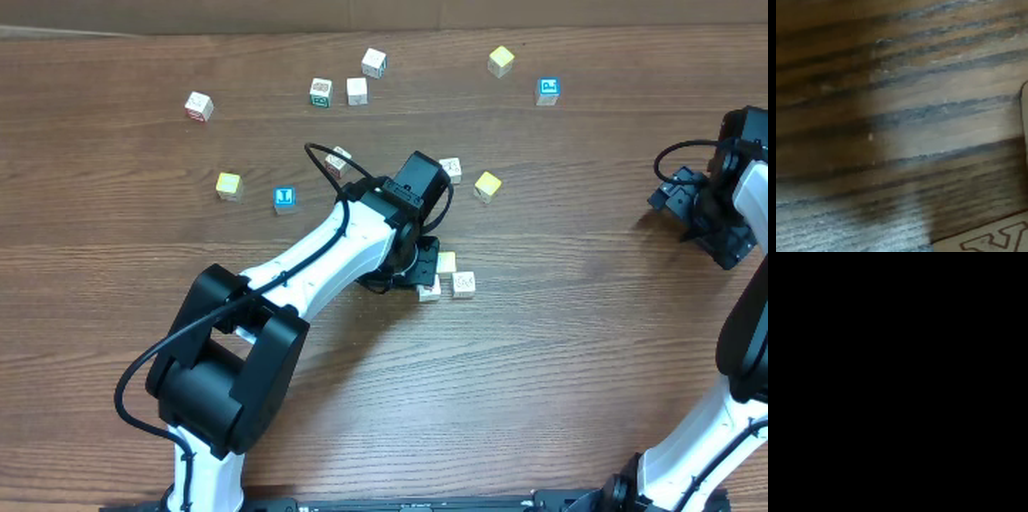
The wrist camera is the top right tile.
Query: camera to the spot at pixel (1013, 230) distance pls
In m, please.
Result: 0.111
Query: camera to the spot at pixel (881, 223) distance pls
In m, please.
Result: 0.112
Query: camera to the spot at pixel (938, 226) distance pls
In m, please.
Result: 0.115
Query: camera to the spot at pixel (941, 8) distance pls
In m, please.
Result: 0.099
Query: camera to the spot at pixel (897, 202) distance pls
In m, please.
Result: 0.111
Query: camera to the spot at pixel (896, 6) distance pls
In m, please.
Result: 0.097
